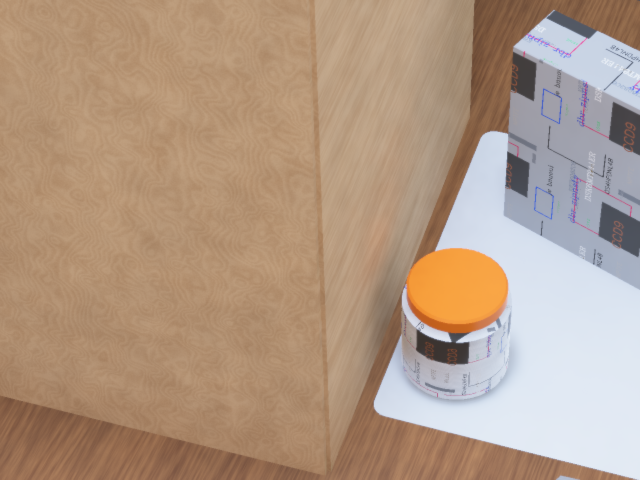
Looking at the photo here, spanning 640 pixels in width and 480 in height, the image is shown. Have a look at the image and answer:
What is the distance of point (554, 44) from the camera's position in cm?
166.3

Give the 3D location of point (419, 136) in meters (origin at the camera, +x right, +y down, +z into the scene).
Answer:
(0.082, -0.085, 1.684)

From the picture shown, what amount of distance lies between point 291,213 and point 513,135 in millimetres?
377

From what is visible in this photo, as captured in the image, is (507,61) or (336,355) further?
(507,61)

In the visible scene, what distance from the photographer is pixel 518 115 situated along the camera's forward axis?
5.617 ft

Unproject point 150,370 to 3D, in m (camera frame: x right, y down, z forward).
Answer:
(-0.132, 0.102, 1.595)

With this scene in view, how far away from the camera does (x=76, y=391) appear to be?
164.7cm

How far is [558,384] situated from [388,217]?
0.202 m

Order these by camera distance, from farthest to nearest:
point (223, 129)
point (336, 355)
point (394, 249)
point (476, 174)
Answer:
point (476, 174) → point (394, 249) → point (336, 355) → point (223, 129)

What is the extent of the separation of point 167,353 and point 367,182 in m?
0.205

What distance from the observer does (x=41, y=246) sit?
1.525 metres

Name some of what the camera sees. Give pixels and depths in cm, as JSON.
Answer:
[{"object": "jar", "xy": [456, 323], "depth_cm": 160.0}]

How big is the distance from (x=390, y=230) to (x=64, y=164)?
0.315m

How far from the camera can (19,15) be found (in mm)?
1354

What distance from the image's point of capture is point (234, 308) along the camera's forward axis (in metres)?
1.506

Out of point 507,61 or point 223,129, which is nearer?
point 223,129

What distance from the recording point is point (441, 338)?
5.290 ft

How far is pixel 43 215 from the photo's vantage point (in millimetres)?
1498
